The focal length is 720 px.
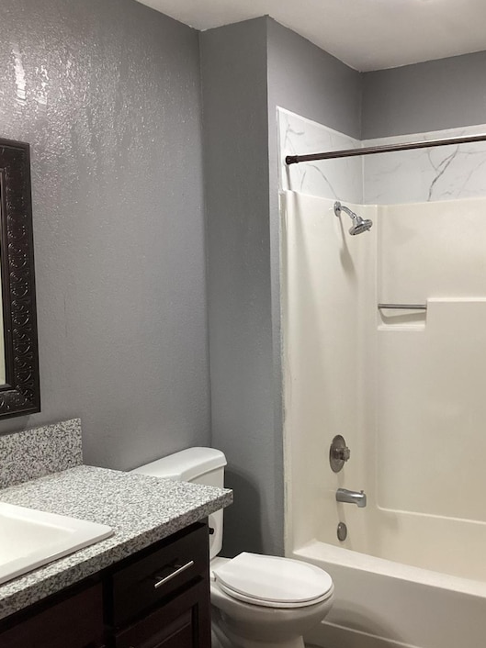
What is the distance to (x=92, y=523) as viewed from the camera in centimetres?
167

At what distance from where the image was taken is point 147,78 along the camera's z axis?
2543 millimetres

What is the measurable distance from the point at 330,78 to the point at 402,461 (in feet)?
5.66

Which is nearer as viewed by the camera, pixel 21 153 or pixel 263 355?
pixel 21 153

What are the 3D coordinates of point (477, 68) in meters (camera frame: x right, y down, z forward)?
(1.01, -1.10, 3.11)

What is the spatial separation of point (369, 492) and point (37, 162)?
2.07 m

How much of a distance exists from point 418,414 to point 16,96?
211 cm

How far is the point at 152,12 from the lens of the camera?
8.41 feet

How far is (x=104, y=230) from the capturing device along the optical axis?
238 centimetres

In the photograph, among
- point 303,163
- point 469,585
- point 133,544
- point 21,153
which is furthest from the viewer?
point 303,163

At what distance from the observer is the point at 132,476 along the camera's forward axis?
2.13 metres

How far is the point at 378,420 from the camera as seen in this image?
3.32 meters

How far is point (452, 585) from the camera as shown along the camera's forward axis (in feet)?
8.00

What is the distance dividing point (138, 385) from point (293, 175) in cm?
102

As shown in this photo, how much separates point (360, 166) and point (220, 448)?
1495 mm

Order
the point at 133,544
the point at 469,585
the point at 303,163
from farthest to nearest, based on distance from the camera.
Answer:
the point at 303,163
the point at 469,585
the point at 133,544

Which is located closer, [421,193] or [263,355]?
[263,355]

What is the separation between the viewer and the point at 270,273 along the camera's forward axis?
2710mm

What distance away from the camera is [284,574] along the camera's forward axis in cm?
233

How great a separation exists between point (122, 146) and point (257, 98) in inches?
22.4

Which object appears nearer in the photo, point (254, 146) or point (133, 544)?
point (133, 544)

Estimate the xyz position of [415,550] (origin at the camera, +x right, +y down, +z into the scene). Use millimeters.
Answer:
(770, 1010, 3164)

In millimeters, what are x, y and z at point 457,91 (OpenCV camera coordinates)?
(942, -1020, 3162)
